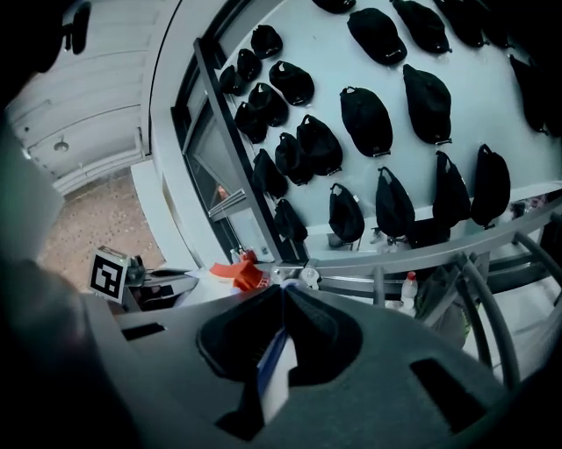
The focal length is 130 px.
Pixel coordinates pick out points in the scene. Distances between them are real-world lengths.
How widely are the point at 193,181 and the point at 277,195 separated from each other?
1133 mm

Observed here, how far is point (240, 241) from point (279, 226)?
40.87 inches

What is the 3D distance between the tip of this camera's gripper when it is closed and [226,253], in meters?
1.539

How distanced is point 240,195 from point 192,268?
1011 millimetres

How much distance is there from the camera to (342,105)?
0.333 meters

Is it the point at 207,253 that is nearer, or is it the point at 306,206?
the point at 306,206

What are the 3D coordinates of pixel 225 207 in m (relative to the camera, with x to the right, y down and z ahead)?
(-0.461, -0.104, 1.042)

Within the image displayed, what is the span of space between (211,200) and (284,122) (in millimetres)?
1180

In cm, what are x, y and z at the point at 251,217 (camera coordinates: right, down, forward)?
(-29.0, -2.0, 128.0)

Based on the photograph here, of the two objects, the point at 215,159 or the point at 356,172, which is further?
the point at 215,159

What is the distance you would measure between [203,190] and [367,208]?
1.494 meters

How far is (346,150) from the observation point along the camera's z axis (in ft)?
1.453

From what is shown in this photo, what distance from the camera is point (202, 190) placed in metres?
1.311

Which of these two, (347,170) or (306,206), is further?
(306,206)

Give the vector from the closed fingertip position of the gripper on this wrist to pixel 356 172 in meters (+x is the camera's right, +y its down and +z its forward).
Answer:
(0.296, -0.237, 0.348)

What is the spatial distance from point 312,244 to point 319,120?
67.5cm

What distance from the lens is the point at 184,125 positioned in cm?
120.3

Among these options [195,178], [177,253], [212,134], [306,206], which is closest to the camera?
[306,206]

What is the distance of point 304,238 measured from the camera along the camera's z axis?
726mm

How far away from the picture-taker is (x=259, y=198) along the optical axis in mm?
723

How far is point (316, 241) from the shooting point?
31.21 inches

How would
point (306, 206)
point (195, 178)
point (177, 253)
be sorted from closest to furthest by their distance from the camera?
point (306, 206) < point (177, 253) < point (195, 178)

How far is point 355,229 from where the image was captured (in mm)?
492

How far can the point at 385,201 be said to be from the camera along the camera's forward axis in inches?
14.22

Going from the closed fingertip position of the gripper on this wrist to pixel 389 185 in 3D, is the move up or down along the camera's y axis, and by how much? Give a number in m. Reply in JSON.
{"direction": "up", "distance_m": 0.168}

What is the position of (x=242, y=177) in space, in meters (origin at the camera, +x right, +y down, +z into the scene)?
(-0.213, -0.236, 0.702)

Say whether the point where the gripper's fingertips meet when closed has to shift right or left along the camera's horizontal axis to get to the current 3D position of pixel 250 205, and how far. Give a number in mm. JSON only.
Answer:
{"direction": "left", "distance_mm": 168}
